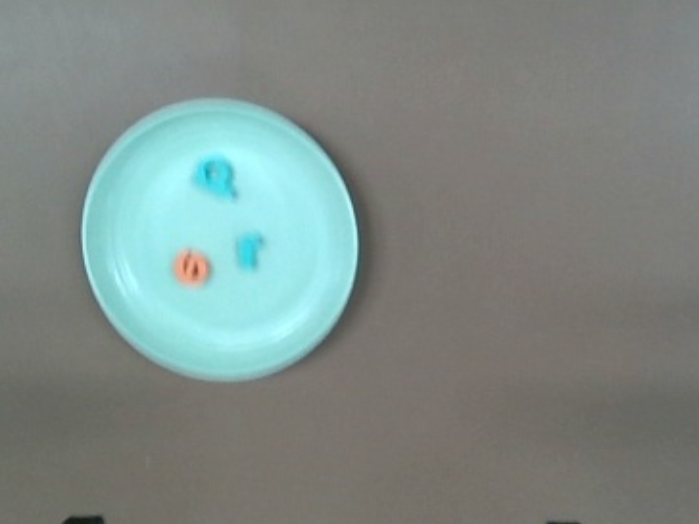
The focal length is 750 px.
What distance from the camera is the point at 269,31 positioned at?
20.91 inches

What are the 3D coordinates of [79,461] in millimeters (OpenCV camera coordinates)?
(-215, 160, 600)

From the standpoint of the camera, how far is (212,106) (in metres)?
0.516

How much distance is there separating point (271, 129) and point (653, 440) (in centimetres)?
37.1

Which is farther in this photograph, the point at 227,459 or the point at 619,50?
the point at 227,459

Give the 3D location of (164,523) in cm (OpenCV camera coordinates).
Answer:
(-15.0, 21.1, 60.4)

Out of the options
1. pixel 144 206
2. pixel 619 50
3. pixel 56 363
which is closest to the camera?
pixel 619 50

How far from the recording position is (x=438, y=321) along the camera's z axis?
55.7 centimetres

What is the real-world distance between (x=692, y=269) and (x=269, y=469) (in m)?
0.357

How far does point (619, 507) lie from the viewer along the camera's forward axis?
572 millimetres

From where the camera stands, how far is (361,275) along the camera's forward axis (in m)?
0.556

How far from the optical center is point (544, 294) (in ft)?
1.797

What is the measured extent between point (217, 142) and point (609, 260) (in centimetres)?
29.8

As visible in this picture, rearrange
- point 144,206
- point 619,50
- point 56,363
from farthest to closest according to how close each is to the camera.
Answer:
point 56,363, point 144,206, point 619,50

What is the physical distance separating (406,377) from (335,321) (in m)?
0.076

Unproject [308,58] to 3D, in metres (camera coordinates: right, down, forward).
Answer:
(-0.029, -0.145, 0.532)

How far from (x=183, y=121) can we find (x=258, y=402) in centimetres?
21.8

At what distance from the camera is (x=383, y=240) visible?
21.66 inches

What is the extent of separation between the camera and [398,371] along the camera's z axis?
56.6cm

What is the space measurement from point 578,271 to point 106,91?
37.0 centimetres

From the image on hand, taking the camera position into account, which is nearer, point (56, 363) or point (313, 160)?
point (313, 160)

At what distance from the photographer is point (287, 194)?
1.785ft

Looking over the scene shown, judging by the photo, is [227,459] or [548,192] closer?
[548,192]
